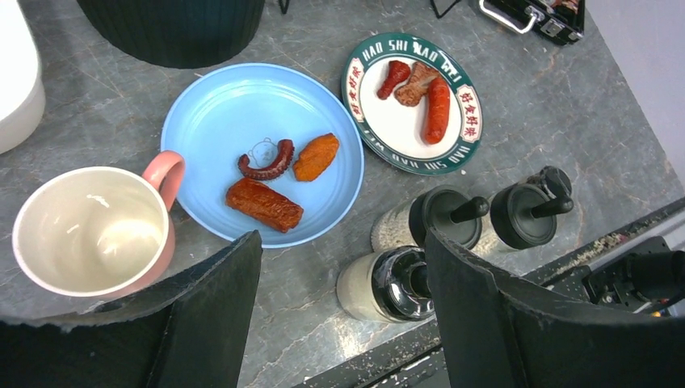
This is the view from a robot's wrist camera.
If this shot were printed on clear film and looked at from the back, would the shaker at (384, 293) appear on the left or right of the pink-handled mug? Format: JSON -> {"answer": "left"}
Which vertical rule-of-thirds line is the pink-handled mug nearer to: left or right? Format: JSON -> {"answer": "left"}
